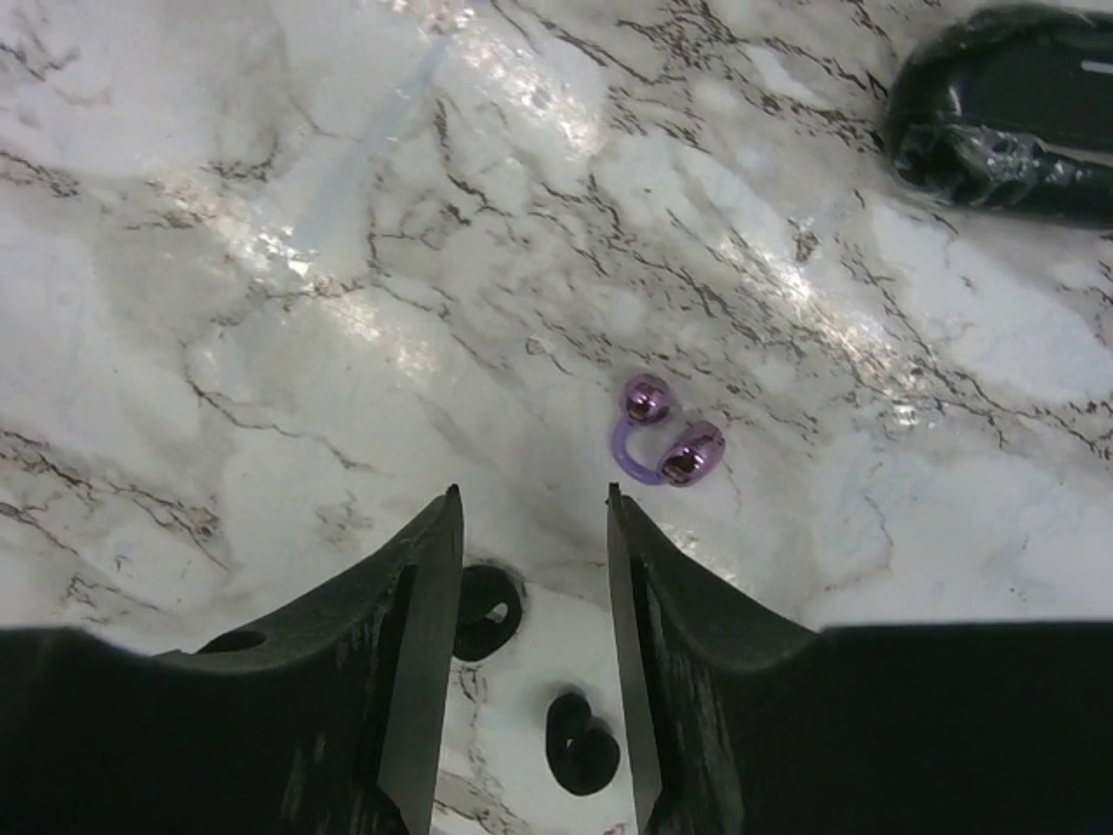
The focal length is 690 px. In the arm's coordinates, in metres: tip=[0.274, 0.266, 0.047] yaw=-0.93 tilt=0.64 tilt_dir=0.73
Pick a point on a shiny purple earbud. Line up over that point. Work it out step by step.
Shiny purple earbud: at (693, 453)
Where the gripper would land: (546, 466)
Offset right in the picture ≈ 0.038 m
Offset up in the picture ≈ 0.007 m
Picture right, in the arm's axes = (cos(yaw), sin(yaw)) = (cos(-0.93), sin(-0.93)) = (0.598, -0.802)
Picture up, in the arm's axes = (-sin(yaw), cos(yaw)) = (0.802, 0.598)
Move = offset right · picture right + offset up · picture up = 0.038 · (0.598, -0.802) + 0.007 · (0.802, 0.598) = (0.028, -0.026) m
Target = tip + move = (0.274, 0.266) + (0.028, -0.026) = (0.302, 0.240) m
Distance to move = √(0.028² + (-0.026)²) = 0.038 m
Lined up to begin with (within 0.02 m)? 0.038 ≥ 0.02, so no
